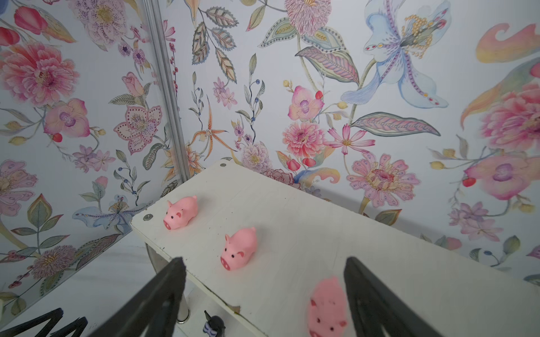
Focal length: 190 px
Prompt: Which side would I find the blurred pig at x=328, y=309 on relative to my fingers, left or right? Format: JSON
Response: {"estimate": "right"}

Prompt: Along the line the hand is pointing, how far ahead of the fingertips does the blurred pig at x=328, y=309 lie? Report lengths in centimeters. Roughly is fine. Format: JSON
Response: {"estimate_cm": 3}

